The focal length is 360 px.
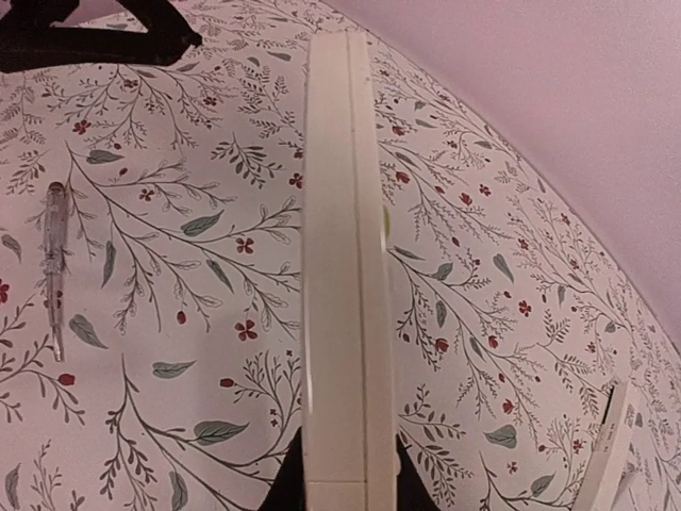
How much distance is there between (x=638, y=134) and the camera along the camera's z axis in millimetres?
353

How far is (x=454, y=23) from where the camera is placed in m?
0.46

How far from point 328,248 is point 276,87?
0.35 meters

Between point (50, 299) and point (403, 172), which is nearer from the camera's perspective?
point (50, 299)

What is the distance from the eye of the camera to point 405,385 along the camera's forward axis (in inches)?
9.21

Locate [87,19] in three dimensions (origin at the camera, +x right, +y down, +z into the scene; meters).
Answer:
(-0.353, -0.324, 0.344)

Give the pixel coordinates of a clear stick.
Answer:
(53, 257)

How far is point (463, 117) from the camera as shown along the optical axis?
457 millimetres

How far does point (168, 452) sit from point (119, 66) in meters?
0.37

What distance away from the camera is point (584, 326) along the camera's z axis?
32.8 centimetres

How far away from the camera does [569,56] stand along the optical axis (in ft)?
1.22

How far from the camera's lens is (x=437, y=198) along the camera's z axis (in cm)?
34.4

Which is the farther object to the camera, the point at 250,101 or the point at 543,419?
the point at 250,101

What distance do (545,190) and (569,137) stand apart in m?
0.09

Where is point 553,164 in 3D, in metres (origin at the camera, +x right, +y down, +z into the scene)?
(0.313, -0.132, 0.464)

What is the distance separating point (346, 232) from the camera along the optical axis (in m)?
0.06

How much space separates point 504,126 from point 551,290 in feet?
0.91

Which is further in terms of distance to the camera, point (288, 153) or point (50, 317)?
point (288, 153)
